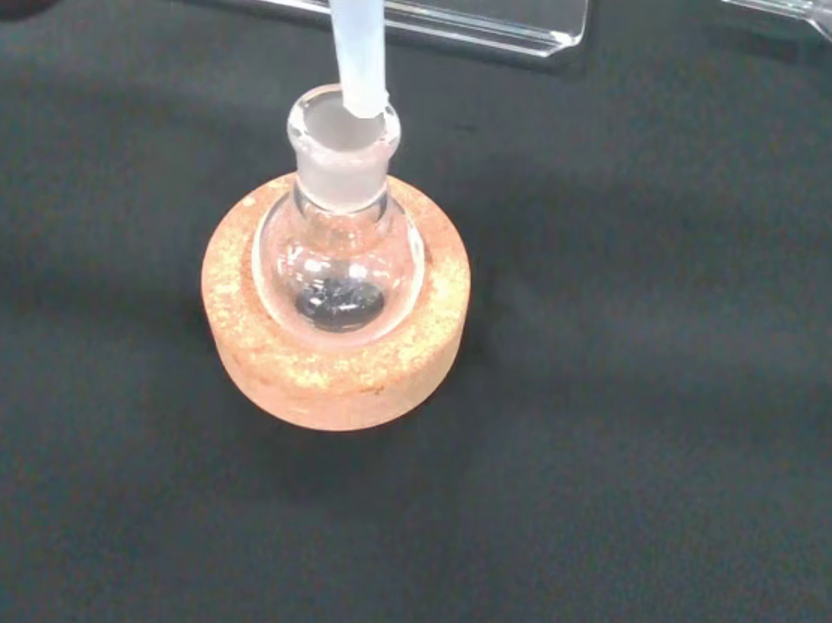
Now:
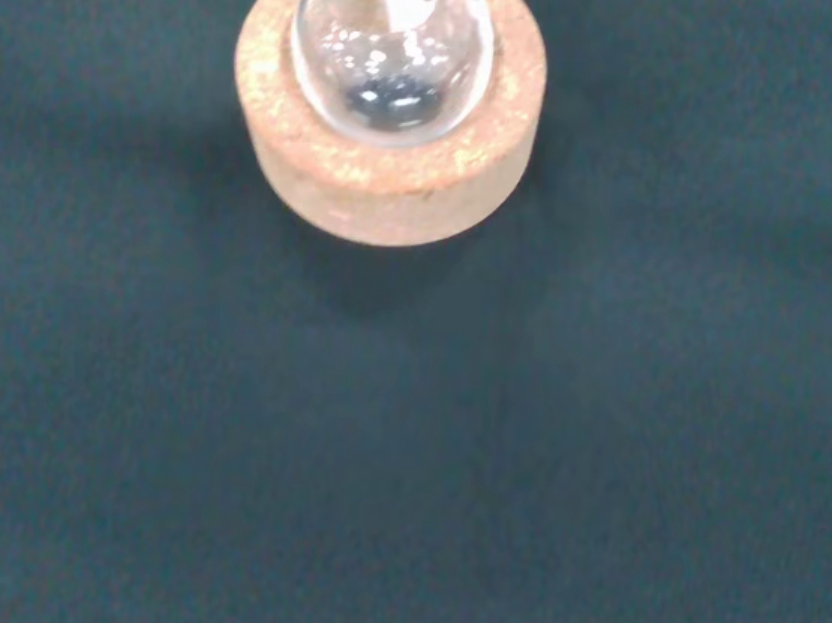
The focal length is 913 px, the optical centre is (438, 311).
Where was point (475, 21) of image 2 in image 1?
[414, 238]
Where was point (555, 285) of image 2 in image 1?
[491, 461]
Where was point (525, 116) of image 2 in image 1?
[456, 314]
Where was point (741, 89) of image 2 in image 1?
[654, 278]
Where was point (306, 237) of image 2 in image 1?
[267, 421]
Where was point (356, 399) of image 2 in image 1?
[309, 574]
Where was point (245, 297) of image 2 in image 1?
[209, 479]
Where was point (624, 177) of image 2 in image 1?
[552, 360]
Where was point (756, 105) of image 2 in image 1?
[667, 293]
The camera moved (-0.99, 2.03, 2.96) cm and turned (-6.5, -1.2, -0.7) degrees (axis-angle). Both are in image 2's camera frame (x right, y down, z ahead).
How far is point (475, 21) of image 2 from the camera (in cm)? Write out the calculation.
Match in image 1: (414, 238)
Lens distortion: small
With the camera's turn undone = (414, 238) rotated by (6.5, 1.2, 0.7) degrees = (434, 132)
Disparity in y = 132 - 21 = 111 px
Pixels from centre = 132 - 311 = -179 px
Depth = (focal length * move down - pixels from centre * move ahead) / disparity = (913 * 2.03 - (-179) * 2.96) / 111 = (1853.39 - (-529.84)) / 111 = 2383.23 / 111 = 21.5 cm
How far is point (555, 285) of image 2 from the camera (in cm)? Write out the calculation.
Match in image 1: (491, 461)
Lens distortion: small
With the camera's turn undone = (491, 461) rotated by (6.5, 1.2, 0.7) degrees = (508, 357)
Disparity in y = 357 - 285 = 72 px
Pixels from centre = 357 - 311 = 46 px
Depth = (focal length * move down - pixels from centre * move ahead) / disparity = (913 * 2.03 - 46 * 2.96) / 72 = (1853.39 - 136.16) / 72 = 1717.23 / 72 = 23.9 cm
